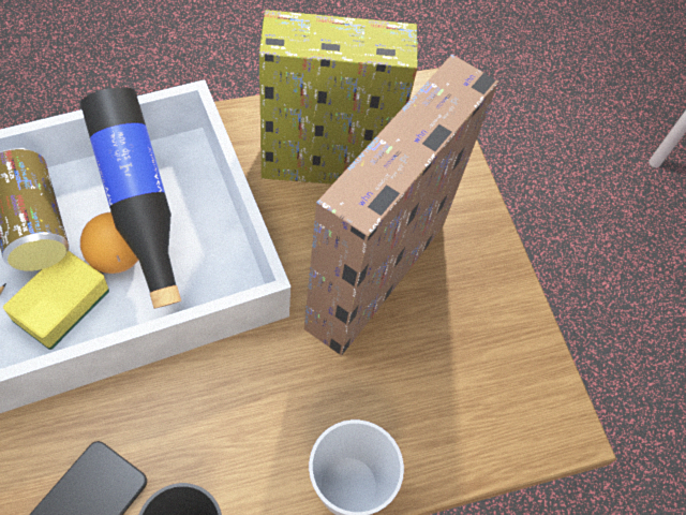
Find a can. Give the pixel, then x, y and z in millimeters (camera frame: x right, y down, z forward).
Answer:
(29, 212), at (-322, -46, 778)

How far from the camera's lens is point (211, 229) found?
2.967ft

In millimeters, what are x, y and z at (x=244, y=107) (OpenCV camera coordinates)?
(-130, -198, 1002)

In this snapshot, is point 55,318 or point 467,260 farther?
point 467,260

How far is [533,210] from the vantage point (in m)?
1.702

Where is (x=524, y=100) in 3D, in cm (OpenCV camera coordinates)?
(44.7, -38.6, 186.1)

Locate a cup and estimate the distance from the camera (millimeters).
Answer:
(356, 468), 780 millimeters

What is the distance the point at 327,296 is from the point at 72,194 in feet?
1.209

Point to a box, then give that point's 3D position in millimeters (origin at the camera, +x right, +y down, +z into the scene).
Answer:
(328,90), at (-15, -177, 802)

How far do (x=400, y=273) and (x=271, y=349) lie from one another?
0.168m

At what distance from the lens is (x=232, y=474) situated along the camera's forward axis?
2.526 ft

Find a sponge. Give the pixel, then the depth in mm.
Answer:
(57, 299), 804 mm

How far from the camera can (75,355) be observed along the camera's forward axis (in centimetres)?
73.9

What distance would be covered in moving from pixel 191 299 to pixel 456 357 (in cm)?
30.7

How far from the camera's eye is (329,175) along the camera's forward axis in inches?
36.87

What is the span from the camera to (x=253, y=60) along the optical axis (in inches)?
72.78

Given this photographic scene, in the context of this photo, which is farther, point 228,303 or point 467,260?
point 467,260

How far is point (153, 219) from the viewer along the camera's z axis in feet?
2.568

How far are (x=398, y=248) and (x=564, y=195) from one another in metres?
1.078

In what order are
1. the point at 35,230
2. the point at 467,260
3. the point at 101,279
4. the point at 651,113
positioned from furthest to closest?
the point at 651,113 > the point at 467,260 > the point at 101,279 > the point at 35,230

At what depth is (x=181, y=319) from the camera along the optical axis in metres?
0.767
